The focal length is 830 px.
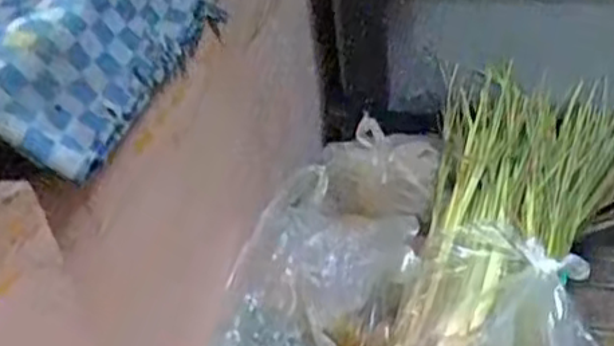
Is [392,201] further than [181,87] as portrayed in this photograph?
Yes

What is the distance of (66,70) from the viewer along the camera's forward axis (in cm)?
54.7

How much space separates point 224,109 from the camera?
744 millimetres

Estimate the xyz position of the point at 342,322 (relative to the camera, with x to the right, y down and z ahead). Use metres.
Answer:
(0.031, 0.127, 0.708)

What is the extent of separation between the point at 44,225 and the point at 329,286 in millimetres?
293

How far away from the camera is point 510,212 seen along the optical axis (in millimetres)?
792

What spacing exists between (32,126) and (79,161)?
3.2 centimetres

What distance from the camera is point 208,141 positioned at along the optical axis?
0.72 metres

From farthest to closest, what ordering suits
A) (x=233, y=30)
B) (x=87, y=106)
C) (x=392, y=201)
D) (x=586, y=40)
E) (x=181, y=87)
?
1. (x=586, y=40)
2. (x=392, y=201)
3. (x=233, y=30)
4. (x=181, y=87)
5. (x=87, y=106)

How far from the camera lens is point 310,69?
93.3 centimetres

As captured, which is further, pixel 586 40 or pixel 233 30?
pixel 586 40

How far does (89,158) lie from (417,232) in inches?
16.03

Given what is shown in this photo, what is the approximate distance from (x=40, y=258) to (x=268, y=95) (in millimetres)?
347

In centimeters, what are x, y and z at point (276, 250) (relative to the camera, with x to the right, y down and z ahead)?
(-2.7, 7.2, 78.3)

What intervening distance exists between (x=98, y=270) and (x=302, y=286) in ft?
0.74

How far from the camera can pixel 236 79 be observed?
0.76 m

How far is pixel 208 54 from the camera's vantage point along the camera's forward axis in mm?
714

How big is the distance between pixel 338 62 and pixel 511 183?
255 mm

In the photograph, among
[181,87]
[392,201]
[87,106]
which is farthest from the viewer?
[392,201]

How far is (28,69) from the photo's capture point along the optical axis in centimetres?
52.2

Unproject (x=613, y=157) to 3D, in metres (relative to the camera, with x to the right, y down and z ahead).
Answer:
(0.352, -0.018, 0.918)

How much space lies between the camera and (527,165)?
83.3cm

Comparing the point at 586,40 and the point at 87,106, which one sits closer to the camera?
the point at 87,106
